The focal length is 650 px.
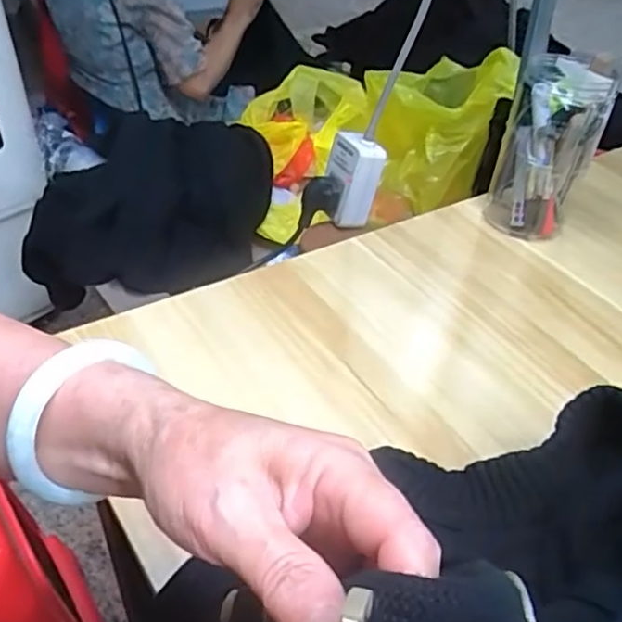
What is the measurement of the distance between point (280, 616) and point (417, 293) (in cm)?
43.7

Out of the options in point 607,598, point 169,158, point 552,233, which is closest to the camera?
point 607,598

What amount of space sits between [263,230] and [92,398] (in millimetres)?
653

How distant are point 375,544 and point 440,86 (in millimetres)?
827

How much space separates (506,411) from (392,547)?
33.2cm

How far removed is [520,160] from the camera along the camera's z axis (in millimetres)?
617

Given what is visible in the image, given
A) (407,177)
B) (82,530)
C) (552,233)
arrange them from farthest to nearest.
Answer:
(82,530) > (407,177) > (552,233)

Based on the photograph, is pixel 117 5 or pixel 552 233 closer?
pixel 552 233

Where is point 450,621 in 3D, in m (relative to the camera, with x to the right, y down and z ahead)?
(0.032, 0.072, 0.145)

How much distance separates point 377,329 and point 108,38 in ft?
3.690

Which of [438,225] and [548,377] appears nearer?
[548,377]

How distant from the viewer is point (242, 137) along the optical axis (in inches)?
35.22

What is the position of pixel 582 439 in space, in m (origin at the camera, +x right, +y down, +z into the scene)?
(0.154, 0.073, 0.361)

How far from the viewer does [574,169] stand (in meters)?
0.611

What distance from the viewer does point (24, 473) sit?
0.814ft

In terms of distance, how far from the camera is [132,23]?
137.9cm

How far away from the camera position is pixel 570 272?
2.014ft

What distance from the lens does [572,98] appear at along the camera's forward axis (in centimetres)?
57.9

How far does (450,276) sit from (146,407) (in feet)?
1.370

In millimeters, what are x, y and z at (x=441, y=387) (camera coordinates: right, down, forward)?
(101, 59, 497)

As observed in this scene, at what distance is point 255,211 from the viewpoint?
867mm

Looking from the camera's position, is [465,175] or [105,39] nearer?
[465,175]

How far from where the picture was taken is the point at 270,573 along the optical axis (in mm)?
170
